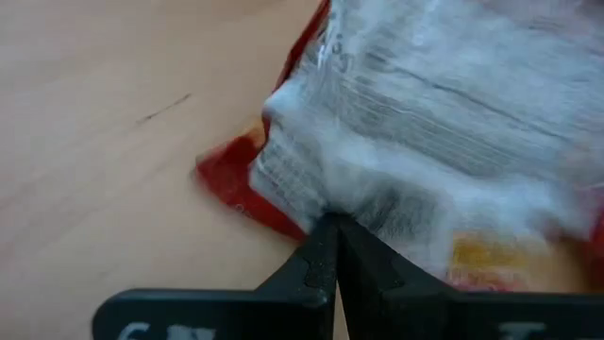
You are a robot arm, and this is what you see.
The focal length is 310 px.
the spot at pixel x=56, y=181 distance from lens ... 82 mm
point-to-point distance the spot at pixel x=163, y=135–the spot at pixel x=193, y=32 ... 47 mm
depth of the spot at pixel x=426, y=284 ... 60 mm
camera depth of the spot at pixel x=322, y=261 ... 71 mm
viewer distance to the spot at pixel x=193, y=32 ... 117 mm
